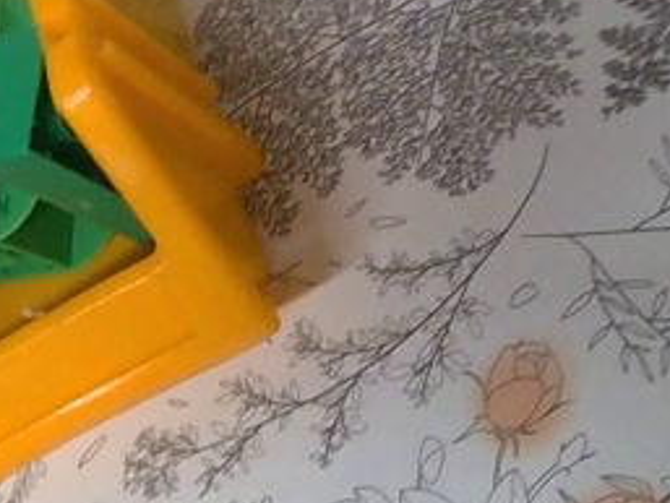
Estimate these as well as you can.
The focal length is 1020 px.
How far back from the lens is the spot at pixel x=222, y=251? 21.5 centimeters
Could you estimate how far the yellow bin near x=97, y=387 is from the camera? 22.9 centimeters
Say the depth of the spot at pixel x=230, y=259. 21.7 centimeters
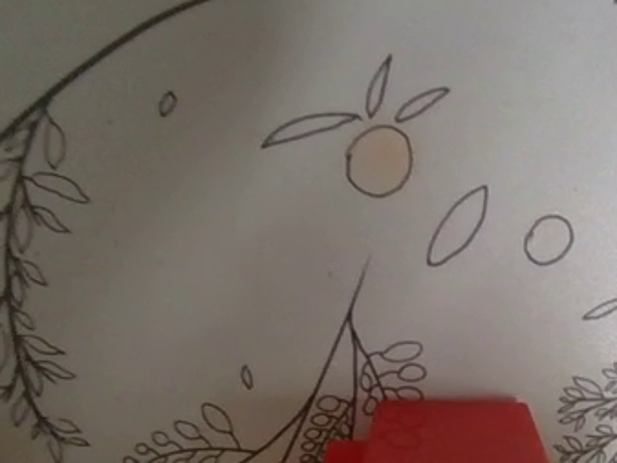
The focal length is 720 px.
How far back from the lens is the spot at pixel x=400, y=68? 8.5 centimeters
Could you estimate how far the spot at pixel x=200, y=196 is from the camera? 8.9 centimeters
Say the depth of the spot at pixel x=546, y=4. 8.2 centimeters
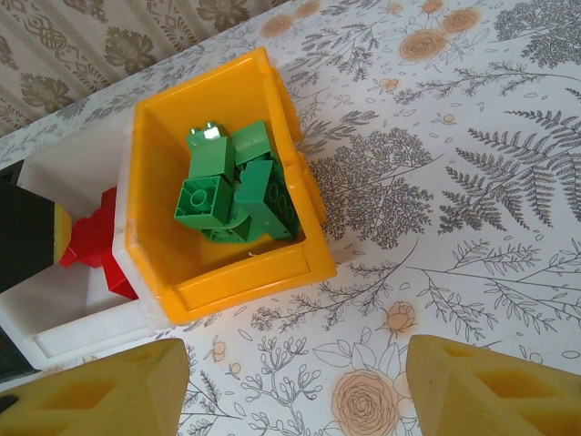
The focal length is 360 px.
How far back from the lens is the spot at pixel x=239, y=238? 27.7 centimeters
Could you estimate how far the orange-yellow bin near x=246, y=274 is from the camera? 23.0 centimeters
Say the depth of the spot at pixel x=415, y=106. 29.7 centimeters
